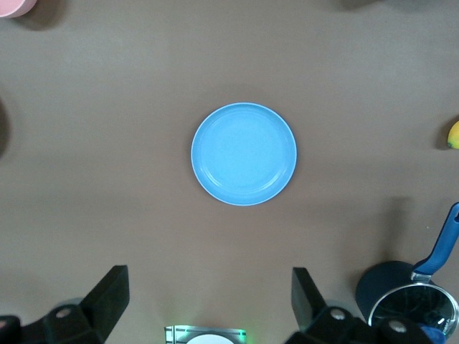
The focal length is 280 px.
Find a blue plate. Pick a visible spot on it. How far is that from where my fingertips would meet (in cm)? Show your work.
Where the fingertips would meet: at (213, 274), depth ≈ 16.4 cm
Blue plate: at (242, 147), depth ≈ 53.3 cm
Ahead = object depth - fingertip depth = 53.3 - 16.4 = 36.9 cm
Right of the fingertips ≈ 3.3 cm
Down from the fingertips ≈ -10.9 cm
Total distance = sqrt(ahead^2 + right^2 + down^2) = sqrt(36.9^2 + 3.3^2 + (-10.9)^2) = 38.6 cm
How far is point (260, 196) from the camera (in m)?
0.549
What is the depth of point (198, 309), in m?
0.642
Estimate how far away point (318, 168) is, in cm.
54.3
